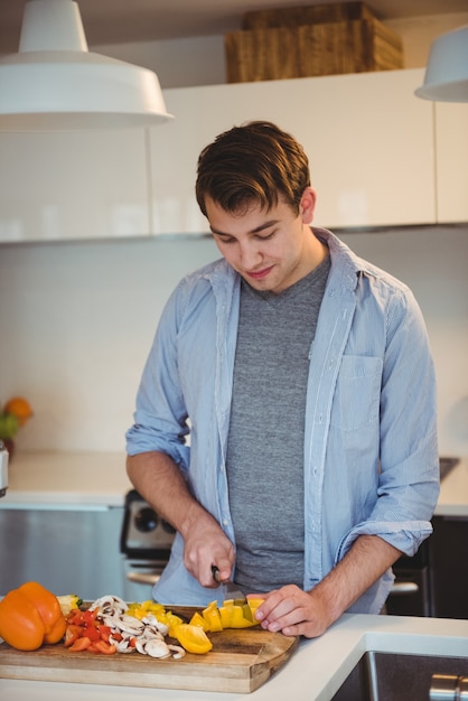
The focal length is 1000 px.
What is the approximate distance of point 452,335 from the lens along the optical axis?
3.20 metres

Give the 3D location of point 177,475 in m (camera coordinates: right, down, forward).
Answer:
(-0.11, 0.25, 2.02)

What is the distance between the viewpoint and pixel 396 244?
10.5 ft

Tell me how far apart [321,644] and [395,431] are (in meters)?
0.44

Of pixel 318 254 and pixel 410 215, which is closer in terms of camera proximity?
pixel 318 254

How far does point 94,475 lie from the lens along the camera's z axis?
3.11m

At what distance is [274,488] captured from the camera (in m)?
1.90

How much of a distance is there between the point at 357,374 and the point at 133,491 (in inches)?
46.0

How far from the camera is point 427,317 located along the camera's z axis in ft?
10.6

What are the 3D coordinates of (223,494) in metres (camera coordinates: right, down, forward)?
(-0.02, 0.28, 1.93)

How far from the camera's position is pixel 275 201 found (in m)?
1.81

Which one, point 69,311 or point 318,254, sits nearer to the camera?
point 318,254

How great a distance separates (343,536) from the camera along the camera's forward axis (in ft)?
6.12

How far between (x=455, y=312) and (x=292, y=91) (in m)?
0.90

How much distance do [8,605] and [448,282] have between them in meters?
2.04

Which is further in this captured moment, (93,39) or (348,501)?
(93,39)

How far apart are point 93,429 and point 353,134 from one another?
1.42 meters

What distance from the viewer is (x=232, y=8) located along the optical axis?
9.46 feet

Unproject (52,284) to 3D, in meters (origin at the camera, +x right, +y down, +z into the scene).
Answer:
(-0.65, -0.23, 3.54)

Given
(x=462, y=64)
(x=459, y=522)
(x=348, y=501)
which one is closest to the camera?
(x=462, y=64)

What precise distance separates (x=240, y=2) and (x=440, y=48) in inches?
59.1

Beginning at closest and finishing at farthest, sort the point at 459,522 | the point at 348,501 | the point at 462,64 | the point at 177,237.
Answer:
the point at 462,64
the point at 348,501
the point at 459,522
the point at 177,237

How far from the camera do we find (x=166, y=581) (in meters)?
1.99
